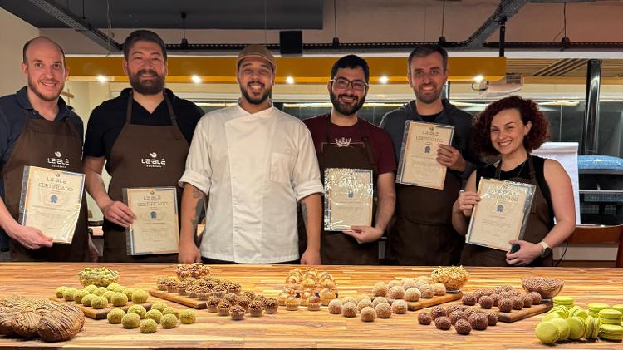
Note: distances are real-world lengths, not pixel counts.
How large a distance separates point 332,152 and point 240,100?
574 millimetres

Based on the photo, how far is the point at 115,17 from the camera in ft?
22.8

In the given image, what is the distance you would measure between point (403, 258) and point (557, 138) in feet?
24.2

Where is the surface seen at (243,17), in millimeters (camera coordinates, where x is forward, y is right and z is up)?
(6953, -825, 1923)

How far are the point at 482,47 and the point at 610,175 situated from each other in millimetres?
2266

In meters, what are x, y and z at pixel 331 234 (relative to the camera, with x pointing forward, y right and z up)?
(3.02, 0.10, -0.32)

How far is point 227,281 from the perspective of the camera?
2.02m

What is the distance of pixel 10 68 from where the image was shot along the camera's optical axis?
6.41 meters

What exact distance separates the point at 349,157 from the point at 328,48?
337cm

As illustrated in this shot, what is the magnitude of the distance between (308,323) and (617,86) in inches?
382

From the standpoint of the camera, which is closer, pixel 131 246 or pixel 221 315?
pixel 221 315

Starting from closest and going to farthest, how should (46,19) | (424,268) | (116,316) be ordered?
(116,316) → (424,268) → (46,19)

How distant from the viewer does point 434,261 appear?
3.16 meters

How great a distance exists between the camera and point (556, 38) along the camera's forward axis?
24.3ft

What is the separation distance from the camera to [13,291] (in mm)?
1959

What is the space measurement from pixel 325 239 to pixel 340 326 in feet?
4.74

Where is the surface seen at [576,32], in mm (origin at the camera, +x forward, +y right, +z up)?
(7484, 3482, 1874)

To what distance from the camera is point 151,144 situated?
2990 mm

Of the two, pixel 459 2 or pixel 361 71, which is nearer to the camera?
pixel 361 71

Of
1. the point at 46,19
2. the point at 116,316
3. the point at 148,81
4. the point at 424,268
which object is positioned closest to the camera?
the point at 116,316

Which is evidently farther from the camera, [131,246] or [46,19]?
[46,19]

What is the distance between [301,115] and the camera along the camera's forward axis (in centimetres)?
921

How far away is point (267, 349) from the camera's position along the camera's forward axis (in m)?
1.42
